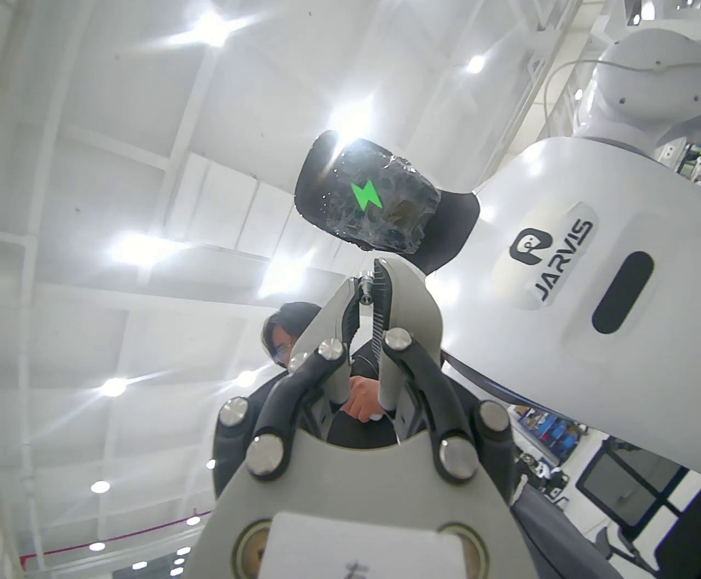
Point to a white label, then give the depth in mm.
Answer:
[354, 539], 45 mm

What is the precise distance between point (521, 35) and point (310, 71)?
2.920m

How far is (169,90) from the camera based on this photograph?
2.166 meters

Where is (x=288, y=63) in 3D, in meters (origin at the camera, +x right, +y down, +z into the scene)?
(-0.818, -2.032, 2.401)

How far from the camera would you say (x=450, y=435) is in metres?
0.061

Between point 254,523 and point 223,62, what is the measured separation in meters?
3.188

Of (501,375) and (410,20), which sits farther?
(410,20)

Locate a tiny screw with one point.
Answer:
[366,285]

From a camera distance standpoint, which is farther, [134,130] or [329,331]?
[134,130]

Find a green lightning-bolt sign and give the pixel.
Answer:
(366, 195)

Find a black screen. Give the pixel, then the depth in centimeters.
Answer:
(328,181), 37.9 centimeters

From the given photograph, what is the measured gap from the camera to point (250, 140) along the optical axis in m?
2.542

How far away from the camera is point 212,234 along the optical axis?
9.066 ft

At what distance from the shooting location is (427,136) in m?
3.352

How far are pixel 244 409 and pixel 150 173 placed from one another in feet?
10.700

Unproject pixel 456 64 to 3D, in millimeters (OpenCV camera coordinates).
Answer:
(1071, -2591, 3078)

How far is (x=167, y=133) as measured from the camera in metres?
2.291

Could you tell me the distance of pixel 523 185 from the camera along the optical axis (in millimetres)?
288

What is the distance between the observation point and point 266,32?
7.348ft

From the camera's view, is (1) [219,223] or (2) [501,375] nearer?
(2) [501,375]

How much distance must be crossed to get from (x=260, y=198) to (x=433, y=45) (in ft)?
8.868
